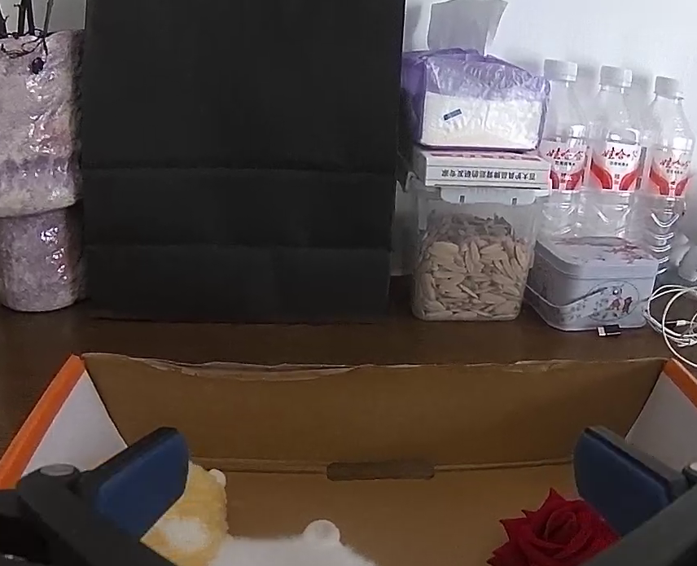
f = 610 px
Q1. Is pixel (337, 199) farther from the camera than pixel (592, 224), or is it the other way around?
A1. pixel (592, 224)

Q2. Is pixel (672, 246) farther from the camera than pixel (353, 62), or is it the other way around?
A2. pixel (672, 246)

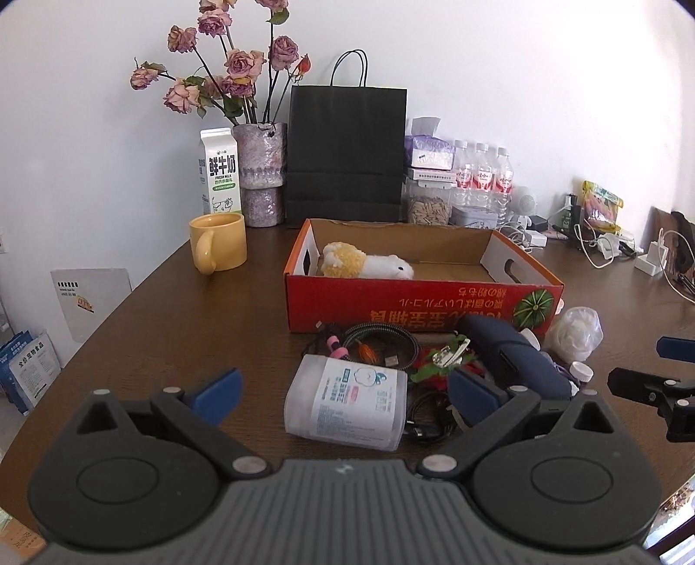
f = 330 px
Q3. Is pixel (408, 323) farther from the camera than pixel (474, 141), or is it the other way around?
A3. pixel (474, 141)

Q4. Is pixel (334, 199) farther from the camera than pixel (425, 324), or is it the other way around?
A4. pixel (334, 199)

